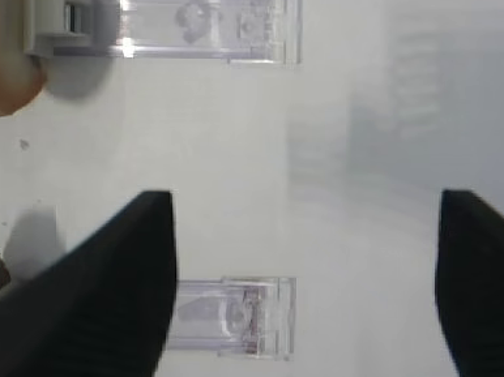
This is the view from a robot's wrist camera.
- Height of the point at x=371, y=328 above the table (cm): 0.0
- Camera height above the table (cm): 32.9
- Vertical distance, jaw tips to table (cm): 20.6
